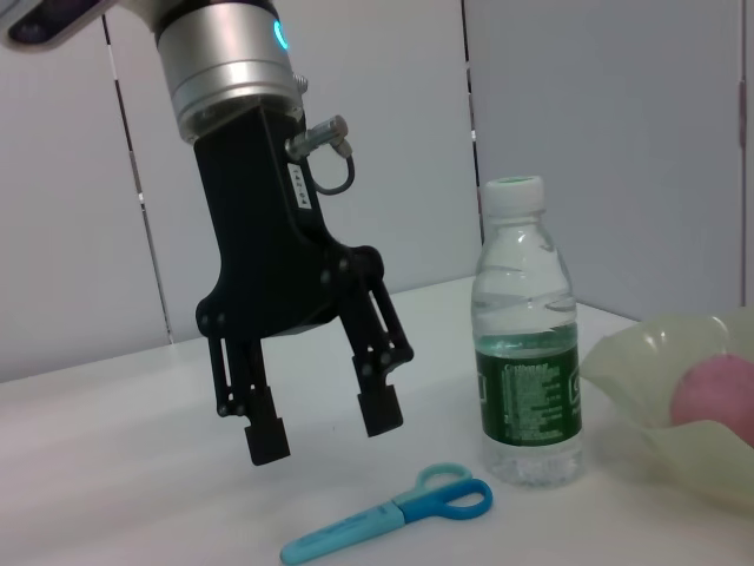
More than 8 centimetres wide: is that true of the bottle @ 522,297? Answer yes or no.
No.

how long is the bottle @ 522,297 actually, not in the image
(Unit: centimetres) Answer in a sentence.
Taking its longest dimension, the bottle @ 522,297 measures about 17.6 centimetres.

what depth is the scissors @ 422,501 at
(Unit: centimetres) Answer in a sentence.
The photo places the scissors @ 422,501 at a depth of 40.4 centimetres.

